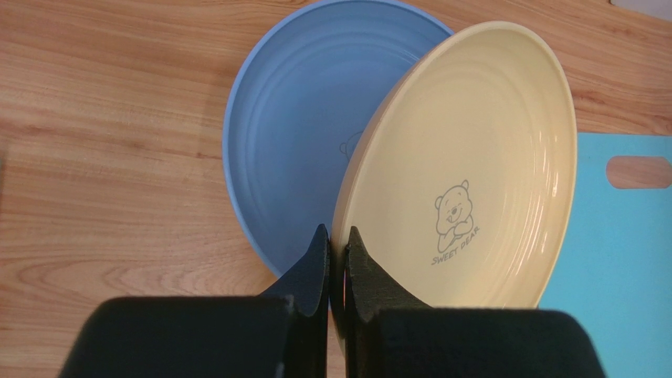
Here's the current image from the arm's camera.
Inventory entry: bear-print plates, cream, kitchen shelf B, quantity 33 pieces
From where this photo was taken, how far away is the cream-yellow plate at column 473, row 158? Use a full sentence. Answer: The distance between the lens and the cream-yellow plate at column 473, row 158 is 7.0in.
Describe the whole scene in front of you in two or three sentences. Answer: My black gripper is at the rim of a tilted cream plate with a bear drawing on it. A blue plate lies behind it on a wood-grain surface. To the right is a flat turquoise item with a rounded handle slot, and part of a pale object shows in the top right corner.
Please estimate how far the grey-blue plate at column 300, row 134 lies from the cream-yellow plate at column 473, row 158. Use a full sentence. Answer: Going straight from the grey-blue plate at column 300, row 134 to the cream-yellow plate at column 473, row 158 covers 4.4in.
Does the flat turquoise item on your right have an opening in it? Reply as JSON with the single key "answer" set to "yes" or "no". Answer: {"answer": "yes"}
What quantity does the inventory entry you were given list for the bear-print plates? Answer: The entry lists 33 pieces.
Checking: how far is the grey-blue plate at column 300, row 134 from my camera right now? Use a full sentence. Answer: As far as I can tell, the grey-blue plate at column 300, row 134 is 9.0in from the camera.
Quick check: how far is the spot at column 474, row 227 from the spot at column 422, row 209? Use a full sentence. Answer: distance from the spot at column 474, row 227 to the spot at column 422, row 209 is roughly 1.7in
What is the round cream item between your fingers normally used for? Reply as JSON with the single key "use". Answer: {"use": "serving or holding food"}
